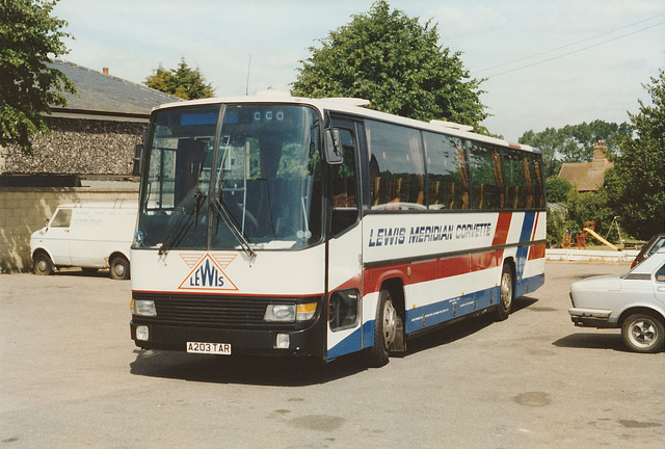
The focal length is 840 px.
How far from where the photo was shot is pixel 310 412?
8.07 m

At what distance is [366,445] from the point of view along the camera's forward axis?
680 cm

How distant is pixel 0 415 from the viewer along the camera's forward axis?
308 inches

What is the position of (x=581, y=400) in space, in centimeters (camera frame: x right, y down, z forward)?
(260, 184, 877)

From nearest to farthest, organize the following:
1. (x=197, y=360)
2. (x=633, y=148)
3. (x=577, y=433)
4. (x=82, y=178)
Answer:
(x=577, y=433), (x=197, y=360), (x=633, y=148), (x=82, y=178)

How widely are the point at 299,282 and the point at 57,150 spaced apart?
27490 mm

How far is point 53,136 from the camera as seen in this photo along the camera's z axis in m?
34.0

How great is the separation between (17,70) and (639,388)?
21.2 meters

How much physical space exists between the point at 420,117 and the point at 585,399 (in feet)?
103

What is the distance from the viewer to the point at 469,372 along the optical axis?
10453 millimetres

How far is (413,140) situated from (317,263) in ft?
12.7

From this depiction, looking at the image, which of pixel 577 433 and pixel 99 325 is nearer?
pixel 577 433

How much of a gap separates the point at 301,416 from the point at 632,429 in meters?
2.98

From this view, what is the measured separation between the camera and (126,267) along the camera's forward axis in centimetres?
2547

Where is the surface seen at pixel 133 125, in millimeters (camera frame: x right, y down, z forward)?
(-8682, -4330, 36625)

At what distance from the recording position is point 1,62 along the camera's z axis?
24.5 metres

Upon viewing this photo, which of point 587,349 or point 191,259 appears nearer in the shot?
point 191,259

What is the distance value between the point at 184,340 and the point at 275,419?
2116mm

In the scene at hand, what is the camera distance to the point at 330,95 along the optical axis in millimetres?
40219

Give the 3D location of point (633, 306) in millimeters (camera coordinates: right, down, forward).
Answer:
(4320, 1171, 12055)

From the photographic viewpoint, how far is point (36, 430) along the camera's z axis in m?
7.18

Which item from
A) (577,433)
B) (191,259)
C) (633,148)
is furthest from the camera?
(633,148)

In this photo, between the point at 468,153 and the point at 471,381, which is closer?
the point at 471,381
